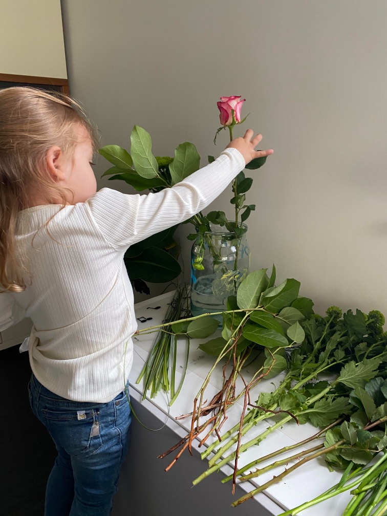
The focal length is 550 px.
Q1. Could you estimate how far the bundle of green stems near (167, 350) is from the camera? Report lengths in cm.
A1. 113.8 cm

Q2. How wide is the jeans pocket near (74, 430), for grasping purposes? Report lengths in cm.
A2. 8.3 cm

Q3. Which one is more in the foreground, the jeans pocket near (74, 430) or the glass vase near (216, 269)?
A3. the jeans pocket

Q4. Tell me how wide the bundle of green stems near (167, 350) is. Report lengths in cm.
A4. 10.4 cm

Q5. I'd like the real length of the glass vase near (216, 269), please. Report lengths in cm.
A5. 19.0 cm

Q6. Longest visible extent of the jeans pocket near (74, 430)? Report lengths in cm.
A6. 12.8 cm

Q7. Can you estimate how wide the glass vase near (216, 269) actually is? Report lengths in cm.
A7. 12.5 cm

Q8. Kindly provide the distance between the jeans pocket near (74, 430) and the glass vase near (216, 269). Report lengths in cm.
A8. 44.7 cm

